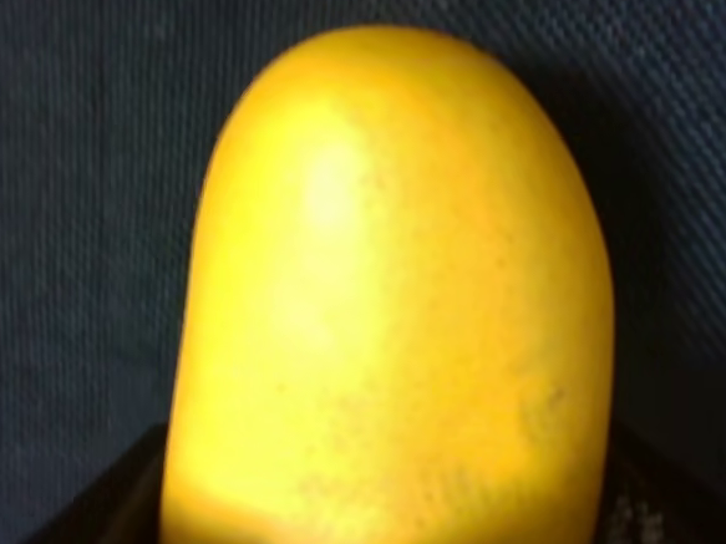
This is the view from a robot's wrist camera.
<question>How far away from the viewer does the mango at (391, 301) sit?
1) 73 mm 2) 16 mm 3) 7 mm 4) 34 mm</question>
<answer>1</answer>
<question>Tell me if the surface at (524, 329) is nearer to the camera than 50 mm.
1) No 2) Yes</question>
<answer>1</answer>
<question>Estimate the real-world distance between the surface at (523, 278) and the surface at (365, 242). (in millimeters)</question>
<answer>16 mm</answer>
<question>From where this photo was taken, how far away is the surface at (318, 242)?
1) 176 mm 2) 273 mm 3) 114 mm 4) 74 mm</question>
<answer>4</answer>
